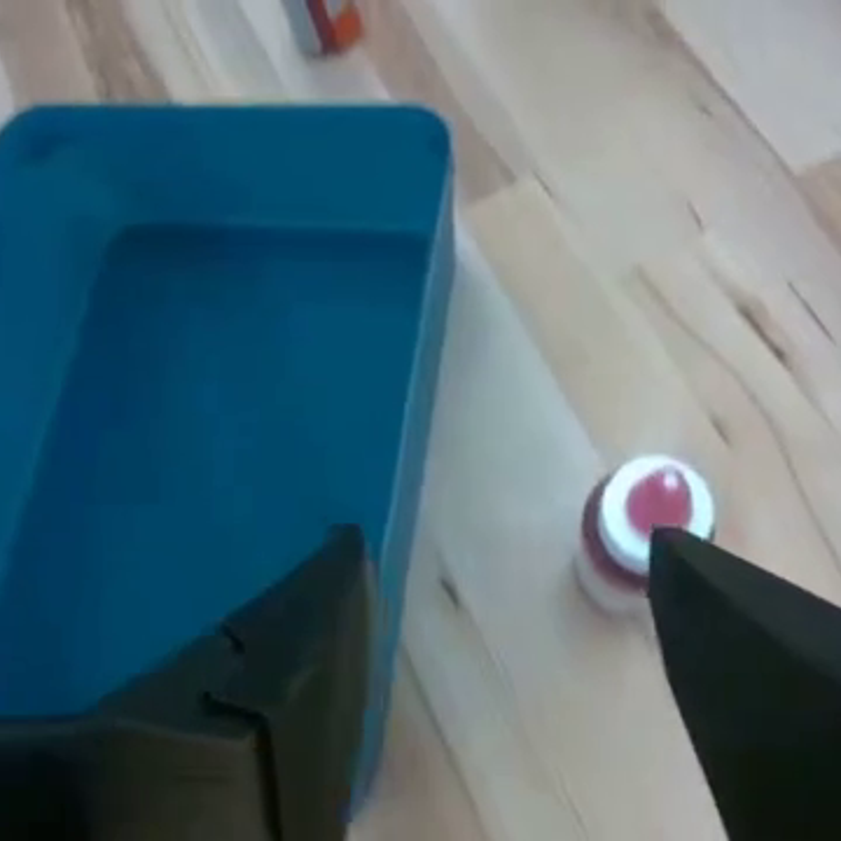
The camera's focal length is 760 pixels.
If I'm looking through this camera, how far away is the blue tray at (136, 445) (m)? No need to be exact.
0.32 m

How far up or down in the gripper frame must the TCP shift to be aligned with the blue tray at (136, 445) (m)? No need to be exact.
down: 0.06 m

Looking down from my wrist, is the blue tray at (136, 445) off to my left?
yep

